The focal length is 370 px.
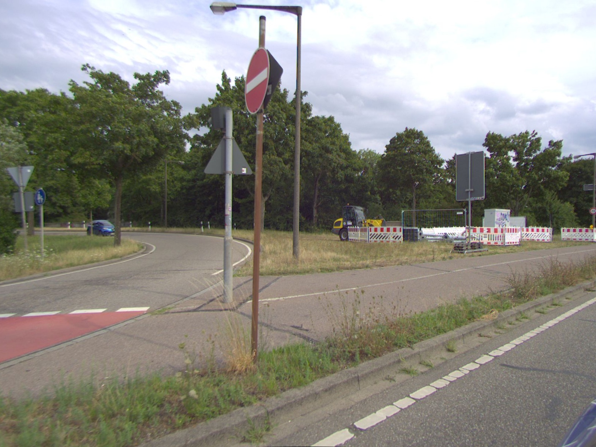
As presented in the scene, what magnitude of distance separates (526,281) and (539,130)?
3954cm

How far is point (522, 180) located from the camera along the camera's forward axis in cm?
3731

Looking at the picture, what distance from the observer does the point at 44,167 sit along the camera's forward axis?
61.4 ft

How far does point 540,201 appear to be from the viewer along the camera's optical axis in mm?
48613

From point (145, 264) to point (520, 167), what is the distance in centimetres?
4093

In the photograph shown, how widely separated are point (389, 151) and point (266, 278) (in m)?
33.9

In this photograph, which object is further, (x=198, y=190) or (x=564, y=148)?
(x=198, y=190)

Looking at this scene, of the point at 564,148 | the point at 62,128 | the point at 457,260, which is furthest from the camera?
the point at 564,148

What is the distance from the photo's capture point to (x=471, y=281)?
836 centimetres

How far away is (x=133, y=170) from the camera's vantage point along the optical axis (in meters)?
21.5

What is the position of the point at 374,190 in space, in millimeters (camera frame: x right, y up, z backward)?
(11834, 4931, -56435)

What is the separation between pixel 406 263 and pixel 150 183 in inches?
1872

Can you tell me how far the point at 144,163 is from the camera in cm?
2169

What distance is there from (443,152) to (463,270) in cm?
3683

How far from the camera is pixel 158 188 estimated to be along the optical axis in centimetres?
5140

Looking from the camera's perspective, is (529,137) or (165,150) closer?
(165,150)

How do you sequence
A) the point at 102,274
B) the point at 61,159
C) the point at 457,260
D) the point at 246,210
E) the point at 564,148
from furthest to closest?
the point at 246,210
the point at 564,148
the point at 61,159
the point at 457,260
the point at 102,274

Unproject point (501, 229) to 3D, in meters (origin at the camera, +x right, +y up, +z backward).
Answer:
(11.18, -0.32, -20.03)

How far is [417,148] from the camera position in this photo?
131 ft

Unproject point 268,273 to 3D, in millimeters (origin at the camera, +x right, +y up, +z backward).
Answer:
(-776, -1244, -9651)

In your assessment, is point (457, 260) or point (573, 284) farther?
point (457, 260)

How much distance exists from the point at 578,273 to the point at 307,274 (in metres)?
7.07

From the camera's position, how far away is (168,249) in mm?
20548
